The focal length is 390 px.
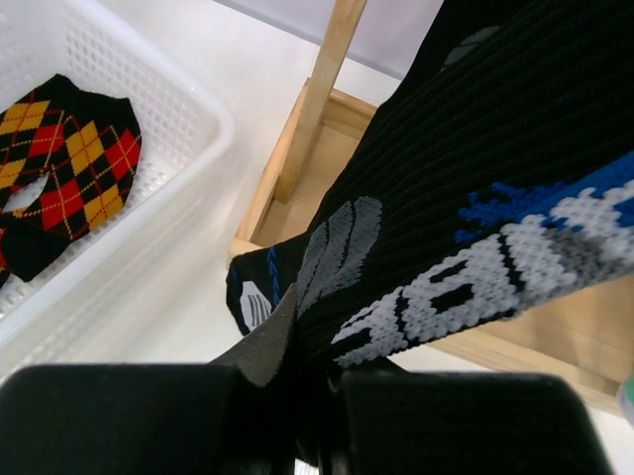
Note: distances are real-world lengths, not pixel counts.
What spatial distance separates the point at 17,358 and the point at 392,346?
35.6 cm

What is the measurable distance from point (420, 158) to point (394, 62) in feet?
1.845

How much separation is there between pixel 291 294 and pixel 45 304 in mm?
197

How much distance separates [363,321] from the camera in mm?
73

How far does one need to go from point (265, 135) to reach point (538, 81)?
427 mm

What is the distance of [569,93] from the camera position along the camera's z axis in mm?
55

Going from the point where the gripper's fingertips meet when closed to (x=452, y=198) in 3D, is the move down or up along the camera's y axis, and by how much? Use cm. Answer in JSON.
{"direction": "up", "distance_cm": 2.7}

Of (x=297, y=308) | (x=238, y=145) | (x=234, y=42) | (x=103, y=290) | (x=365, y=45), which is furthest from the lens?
(x=365, y=45)

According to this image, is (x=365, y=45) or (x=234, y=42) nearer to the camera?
(x=234, y=42)

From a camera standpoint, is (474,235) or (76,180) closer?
(474,235)

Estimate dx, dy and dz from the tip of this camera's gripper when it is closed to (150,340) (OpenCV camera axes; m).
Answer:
(-0.143, 0.068, 0.190)

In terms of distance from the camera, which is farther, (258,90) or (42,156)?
(258,90)

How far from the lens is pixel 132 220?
0.897 ft

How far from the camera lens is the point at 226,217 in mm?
406

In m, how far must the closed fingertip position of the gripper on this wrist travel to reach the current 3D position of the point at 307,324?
0.054

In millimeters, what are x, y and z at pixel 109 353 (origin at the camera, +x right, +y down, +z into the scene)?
(-177, 96, 327)

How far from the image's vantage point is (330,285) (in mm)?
93

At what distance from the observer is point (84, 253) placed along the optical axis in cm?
25.6

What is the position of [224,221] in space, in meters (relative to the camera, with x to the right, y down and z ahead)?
(-0.096, -0.020, 0.404)

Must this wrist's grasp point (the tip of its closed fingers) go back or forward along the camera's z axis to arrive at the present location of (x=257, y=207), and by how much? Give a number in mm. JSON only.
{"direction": "forward", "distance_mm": 214}

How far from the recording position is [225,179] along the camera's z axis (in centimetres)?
42.4

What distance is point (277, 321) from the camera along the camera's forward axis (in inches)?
4.26

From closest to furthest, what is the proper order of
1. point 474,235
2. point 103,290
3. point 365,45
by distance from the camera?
point 474,235, point 103,290, point 365,45

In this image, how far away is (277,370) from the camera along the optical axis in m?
0.074

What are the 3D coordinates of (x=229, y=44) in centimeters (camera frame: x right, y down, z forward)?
(-11.6, -26.0, 50.8)

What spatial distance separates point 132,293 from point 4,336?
0.419ft

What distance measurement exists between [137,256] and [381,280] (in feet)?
1.134
